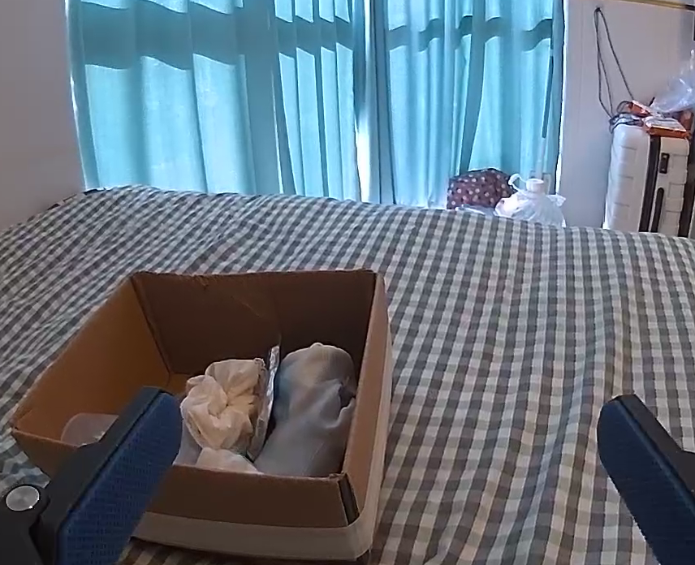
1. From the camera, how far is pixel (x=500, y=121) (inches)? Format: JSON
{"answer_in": 86.7}
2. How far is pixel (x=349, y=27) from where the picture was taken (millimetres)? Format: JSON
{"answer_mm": 2007}
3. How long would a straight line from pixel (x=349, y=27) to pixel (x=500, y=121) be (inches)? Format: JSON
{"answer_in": 32.9}
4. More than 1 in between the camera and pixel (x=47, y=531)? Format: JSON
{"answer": true}
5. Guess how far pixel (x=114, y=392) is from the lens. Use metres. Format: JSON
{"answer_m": 0.369}
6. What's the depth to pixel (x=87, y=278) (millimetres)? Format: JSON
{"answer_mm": 610}
